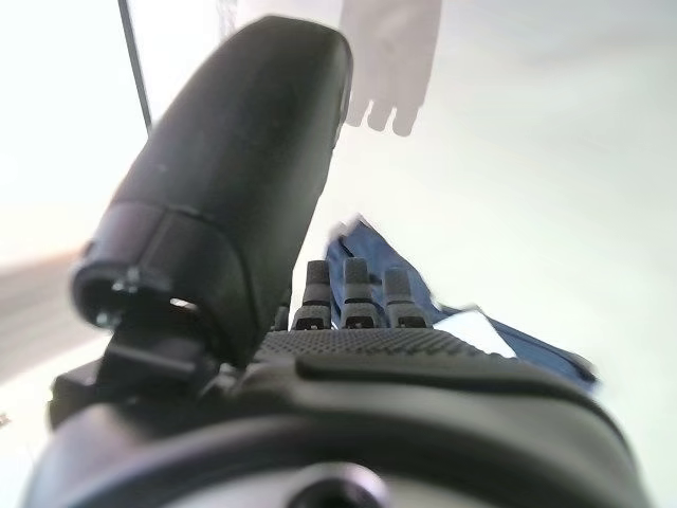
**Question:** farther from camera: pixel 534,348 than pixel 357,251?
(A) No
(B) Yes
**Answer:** A

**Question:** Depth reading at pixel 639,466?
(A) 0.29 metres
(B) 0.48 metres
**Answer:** A

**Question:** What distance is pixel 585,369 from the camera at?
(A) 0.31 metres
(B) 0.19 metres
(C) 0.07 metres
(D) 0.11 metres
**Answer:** A

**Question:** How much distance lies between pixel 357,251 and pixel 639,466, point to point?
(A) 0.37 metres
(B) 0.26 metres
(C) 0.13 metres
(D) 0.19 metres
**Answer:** A

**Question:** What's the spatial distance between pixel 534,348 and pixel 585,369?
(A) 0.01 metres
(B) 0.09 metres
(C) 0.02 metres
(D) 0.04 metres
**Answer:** D

